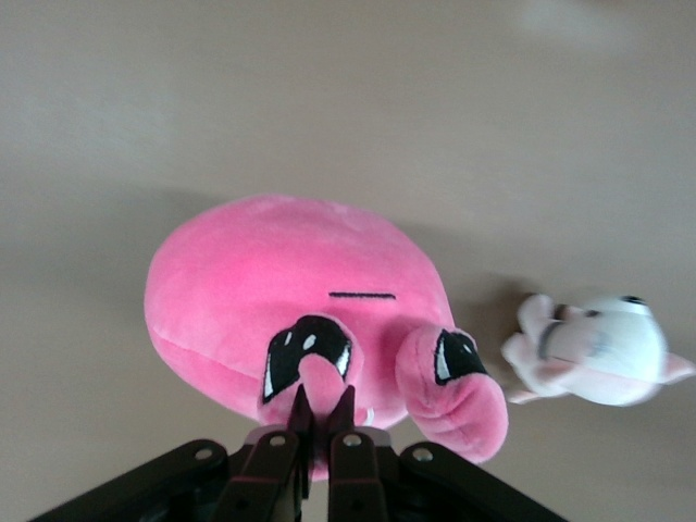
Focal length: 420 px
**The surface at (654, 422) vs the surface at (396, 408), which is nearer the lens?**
surface at (396, 408)

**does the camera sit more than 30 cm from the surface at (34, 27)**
Yes.

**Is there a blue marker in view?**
No.

